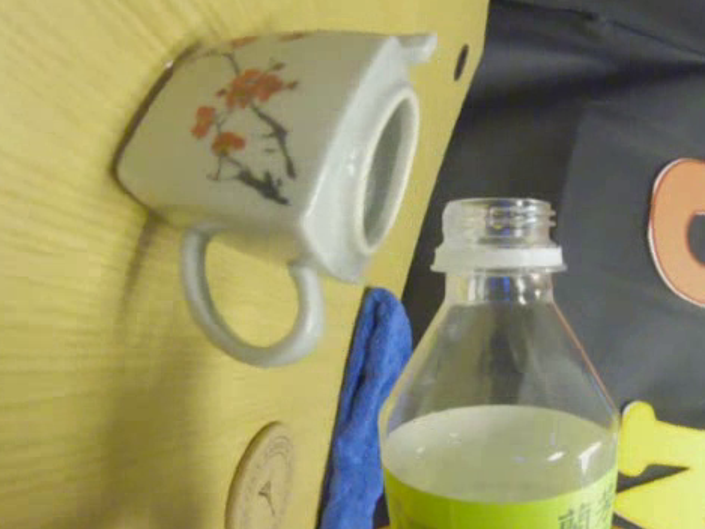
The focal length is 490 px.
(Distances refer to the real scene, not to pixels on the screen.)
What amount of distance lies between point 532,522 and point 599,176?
823mm

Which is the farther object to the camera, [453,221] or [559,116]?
[559,116]

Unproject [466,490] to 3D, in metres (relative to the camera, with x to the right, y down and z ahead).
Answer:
(0.021, 0.052, 0.086)

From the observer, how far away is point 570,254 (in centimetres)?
70.5

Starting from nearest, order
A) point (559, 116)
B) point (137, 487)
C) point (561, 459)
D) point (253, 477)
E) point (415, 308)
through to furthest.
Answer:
point (561, 459) < point (137, 487) < point (253, 477) < point (415, 308) < point (559, 116)

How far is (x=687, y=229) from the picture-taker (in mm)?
710

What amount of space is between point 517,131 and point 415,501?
2.767 feet

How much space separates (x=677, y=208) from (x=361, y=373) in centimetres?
67.7

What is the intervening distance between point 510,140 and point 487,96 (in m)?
0.129

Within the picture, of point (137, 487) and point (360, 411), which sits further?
point (360, 411)

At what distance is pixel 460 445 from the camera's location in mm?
91

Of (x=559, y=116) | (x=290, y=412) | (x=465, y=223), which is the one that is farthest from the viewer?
(x=559, y=116)

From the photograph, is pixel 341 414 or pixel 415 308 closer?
pixel 341 414

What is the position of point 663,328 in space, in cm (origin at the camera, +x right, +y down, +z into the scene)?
(48.8, 10.8, 64.3)

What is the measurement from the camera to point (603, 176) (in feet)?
2.495

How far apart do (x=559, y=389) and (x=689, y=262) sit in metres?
0.794

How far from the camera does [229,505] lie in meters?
0.239

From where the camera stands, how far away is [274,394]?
298 mm

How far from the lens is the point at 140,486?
0.547ft

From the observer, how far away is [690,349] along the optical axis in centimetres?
62.3

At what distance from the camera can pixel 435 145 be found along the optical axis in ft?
2.220

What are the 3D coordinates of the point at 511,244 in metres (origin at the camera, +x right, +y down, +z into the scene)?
(0.036, -0.006, 0.105)

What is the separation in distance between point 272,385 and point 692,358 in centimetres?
67.4
